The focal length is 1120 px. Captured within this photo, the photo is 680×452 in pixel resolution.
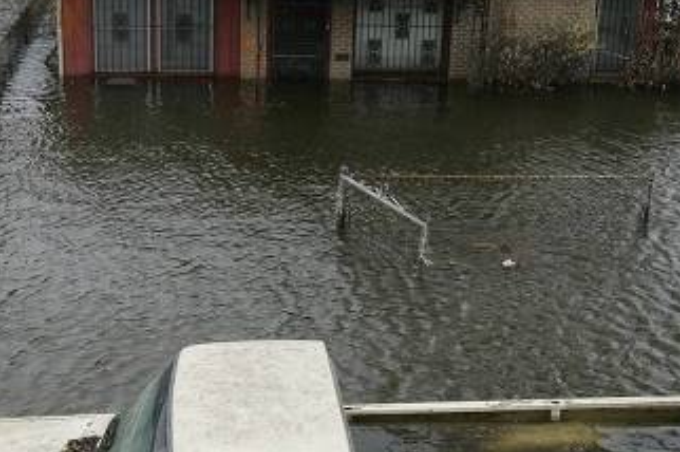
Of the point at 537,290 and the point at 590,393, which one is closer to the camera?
the point at 590,393

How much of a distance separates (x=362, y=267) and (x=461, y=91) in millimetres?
11589

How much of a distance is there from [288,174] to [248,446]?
37.5ft

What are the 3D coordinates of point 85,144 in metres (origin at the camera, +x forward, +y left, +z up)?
(18.80, 4.26, 1.35)

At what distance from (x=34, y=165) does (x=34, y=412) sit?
8294mm

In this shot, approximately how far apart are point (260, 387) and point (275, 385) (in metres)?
0.10

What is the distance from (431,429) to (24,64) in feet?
66.0

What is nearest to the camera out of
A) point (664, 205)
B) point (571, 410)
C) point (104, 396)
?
point (571, 410)

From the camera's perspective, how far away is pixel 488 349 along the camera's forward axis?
1161cm

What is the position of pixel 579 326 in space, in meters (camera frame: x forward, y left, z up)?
(12.25, -2.61, -1.10)

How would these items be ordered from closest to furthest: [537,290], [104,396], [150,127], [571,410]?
[571,410] → [104,396] → [537,290] → [150,127]

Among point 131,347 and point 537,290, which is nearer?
point 131,347

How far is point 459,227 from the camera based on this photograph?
15369 mm

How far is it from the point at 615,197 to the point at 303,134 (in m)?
5.91

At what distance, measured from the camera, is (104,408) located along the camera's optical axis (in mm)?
9994

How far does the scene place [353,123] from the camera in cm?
2118

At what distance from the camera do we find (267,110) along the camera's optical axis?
21.8 m

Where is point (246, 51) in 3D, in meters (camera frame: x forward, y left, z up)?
(24.23, 2.02, 3.73)

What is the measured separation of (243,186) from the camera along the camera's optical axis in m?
16.9

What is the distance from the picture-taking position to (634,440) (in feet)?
28.1

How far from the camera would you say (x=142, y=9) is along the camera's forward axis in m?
23.9

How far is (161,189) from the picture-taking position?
16.6 metres

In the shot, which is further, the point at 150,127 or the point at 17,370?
the point at 150,127
